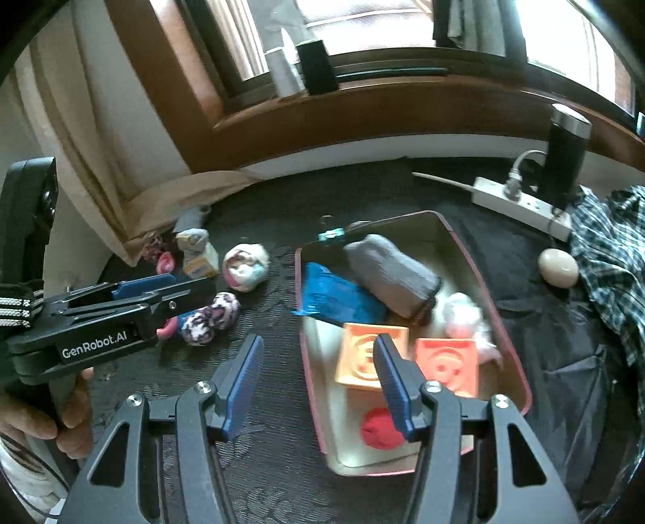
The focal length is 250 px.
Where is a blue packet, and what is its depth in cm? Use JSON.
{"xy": [332, 299], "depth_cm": 22.6}
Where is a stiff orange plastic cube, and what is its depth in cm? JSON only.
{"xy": [448, 361], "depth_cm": 17.0}
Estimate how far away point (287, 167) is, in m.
0.493
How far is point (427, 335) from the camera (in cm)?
23.9
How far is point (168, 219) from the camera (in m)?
0.495
